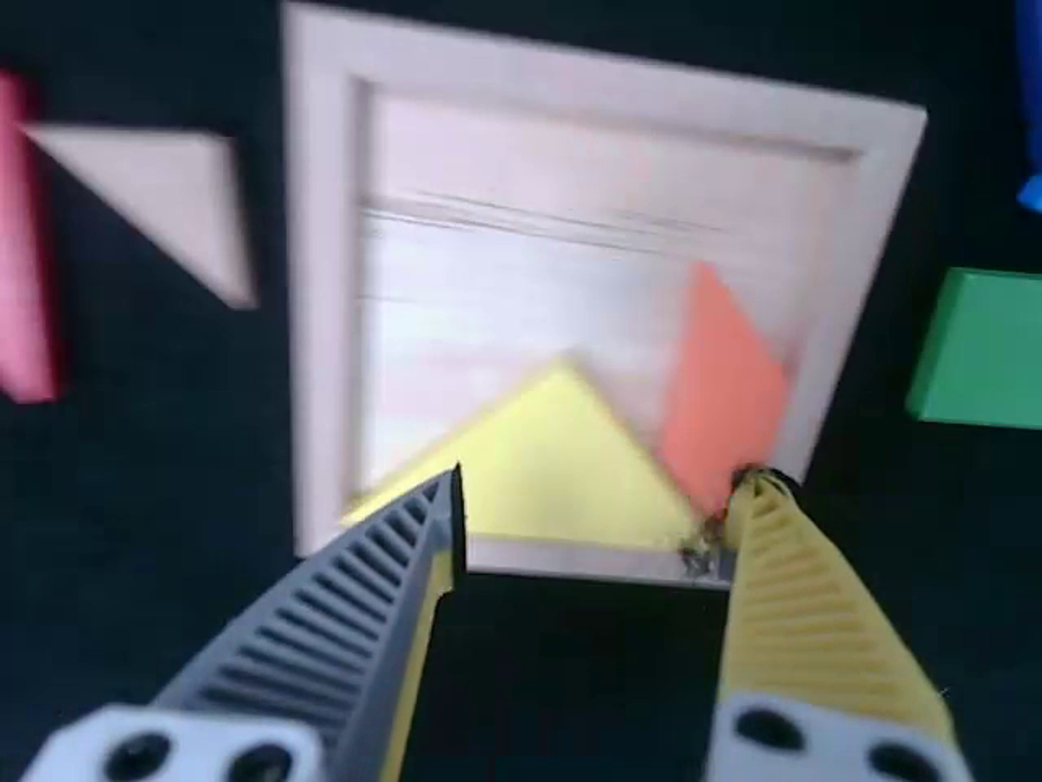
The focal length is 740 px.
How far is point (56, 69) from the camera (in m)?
0.138
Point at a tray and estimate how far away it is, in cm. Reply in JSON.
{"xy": [326, 295], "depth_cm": 15.6}
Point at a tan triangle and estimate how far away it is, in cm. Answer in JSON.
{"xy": [161, 186], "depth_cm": 14.6}
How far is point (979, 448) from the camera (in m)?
0.175
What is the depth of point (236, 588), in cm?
19.1
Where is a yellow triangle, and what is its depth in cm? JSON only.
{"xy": [539, 465], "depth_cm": 17.4}
